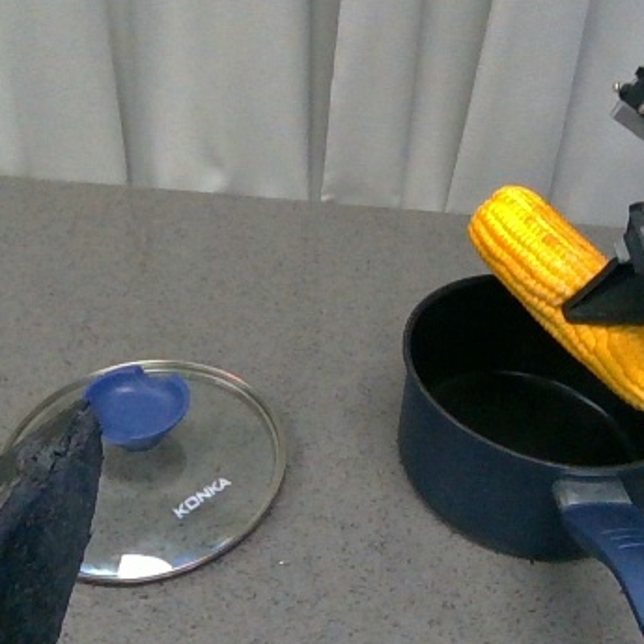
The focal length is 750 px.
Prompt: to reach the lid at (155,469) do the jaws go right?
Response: No

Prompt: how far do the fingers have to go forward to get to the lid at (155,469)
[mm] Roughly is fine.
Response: Approx. 255 millimetres.

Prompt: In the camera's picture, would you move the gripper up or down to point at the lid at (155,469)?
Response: Direction: down.

